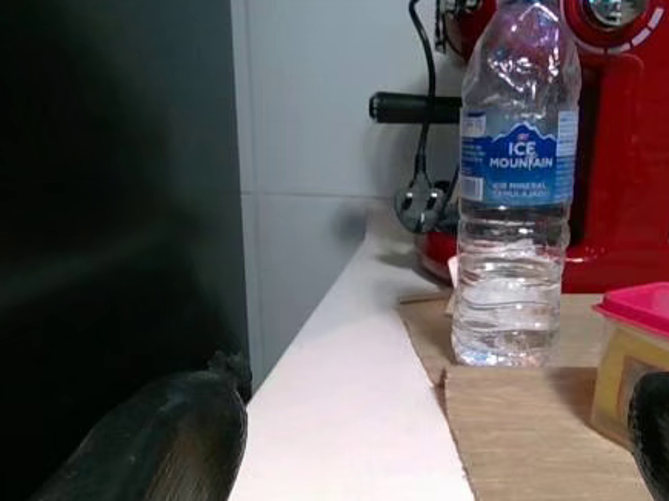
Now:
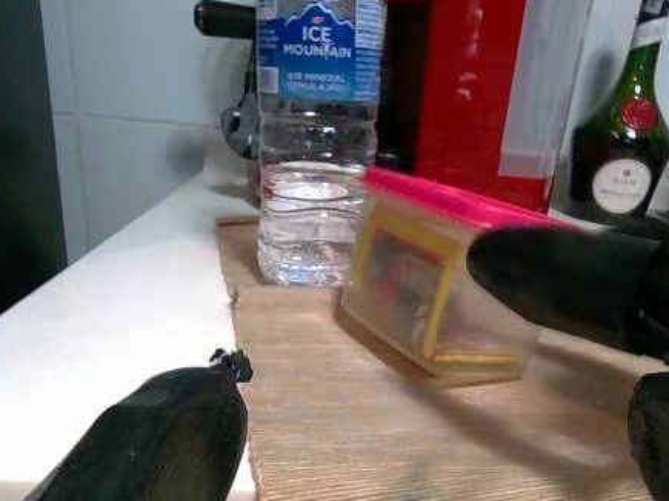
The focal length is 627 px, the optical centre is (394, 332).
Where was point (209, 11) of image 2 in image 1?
[384, 102]
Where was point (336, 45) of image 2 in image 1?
[539, 156]
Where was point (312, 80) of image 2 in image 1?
[516, 189]
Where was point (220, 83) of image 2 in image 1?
[382, 157]
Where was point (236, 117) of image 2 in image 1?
[408, 198]
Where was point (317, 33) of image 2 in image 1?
[522, 147]
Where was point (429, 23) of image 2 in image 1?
[600, 103]
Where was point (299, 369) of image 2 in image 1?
[520, 468]
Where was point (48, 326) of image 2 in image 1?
[290, 419]
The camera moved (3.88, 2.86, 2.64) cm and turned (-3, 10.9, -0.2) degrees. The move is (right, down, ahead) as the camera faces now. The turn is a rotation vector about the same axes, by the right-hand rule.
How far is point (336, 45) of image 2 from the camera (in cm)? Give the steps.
Same point in image 1: (539, 156)
Lens distortion: small
With the camera's turn undone = (539, 156) rotated by (3, -10.9, 0.2) degrees = (419, 125)
Parallax in x = 419 - 336 = 83 px
Pixels from centre = 419 - 394 = 25 px
Depth = (focal length * move right - pixels from centre * move ahead) / parallax = (627 * 3.88 - 25 * 2.64) / 83 = (2432.76 - 66) / 83 = 2366.76 / 83 = 28.5 cm
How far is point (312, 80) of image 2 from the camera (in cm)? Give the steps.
Same point in image 1: (516, 189)
Lens distortion: small
With the camera's turn undone = (516, 189) rotated by (3, -10.9, 0.2) degrees = (397, 157)
Parallax in x = 397 - 312 = 85 px
Pixels from centre = 397 - 394 = 3 px
Depth = (focal length * move right - pixels from centre * move ahead) / parallax = (627 * 3.88 - 3 * 2.64) / 85 = (2432.76 - 7.92) / 85 = 2424.84 / 85 = 28.5 cm
